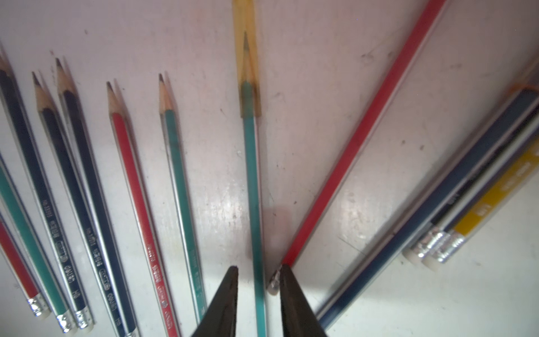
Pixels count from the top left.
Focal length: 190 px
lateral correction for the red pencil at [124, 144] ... Left.
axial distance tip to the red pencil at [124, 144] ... 3.5 cm.
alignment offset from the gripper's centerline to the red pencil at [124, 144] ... Left 7.6 cm; up 5.2 cm.
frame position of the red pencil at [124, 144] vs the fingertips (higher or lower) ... Higher.
